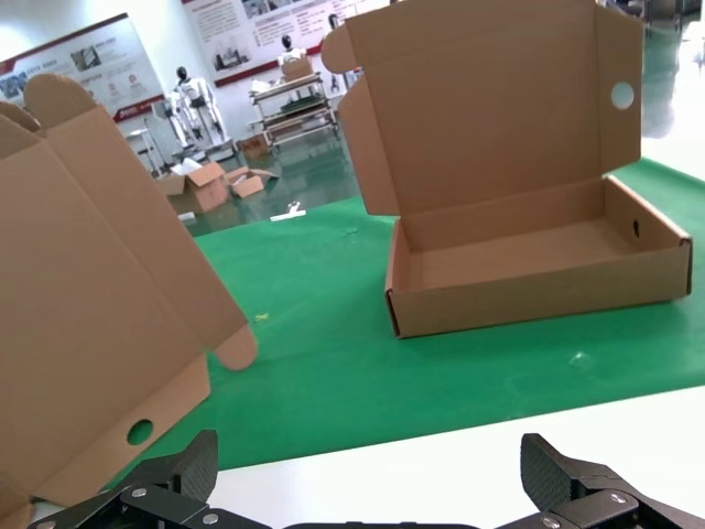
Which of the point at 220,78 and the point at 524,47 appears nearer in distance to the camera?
the point at 524,47

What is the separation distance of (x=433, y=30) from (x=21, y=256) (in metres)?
0.412

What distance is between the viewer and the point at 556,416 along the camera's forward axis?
0.938ft

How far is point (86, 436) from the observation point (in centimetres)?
36.6

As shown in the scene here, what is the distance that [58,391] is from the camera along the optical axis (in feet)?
1.137

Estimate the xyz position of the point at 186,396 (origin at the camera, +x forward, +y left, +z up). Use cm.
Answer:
(40.3, 15.8, -12.1)

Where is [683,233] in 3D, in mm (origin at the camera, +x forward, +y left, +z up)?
(330, -254, 26)

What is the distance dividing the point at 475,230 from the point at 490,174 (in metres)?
0.070

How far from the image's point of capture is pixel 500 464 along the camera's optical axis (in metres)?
0.265

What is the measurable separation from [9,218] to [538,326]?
422 millimetres

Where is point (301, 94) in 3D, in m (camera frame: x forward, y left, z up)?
(5.432, 0.676, 2.180)

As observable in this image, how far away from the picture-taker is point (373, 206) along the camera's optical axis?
50.8cm

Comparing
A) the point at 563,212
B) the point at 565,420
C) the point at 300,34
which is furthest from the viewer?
the point at 300,34

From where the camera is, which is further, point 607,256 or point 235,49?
point 235,49

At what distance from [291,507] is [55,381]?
0.722 feet

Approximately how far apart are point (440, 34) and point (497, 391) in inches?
13.48

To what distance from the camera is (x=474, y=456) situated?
10.82 inches

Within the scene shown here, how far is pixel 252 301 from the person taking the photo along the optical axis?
563mm

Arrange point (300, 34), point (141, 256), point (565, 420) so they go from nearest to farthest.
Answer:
point (565, 420) → point (141, 256) → point (300, 34)

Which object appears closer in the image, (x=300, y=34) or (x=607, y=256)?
(x=607, y=256)

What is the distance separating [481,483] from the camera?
0.844 feet

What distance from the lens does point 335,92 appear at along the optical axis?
17.519 feet

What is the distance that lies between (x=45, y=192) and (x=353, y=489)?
0.307 m
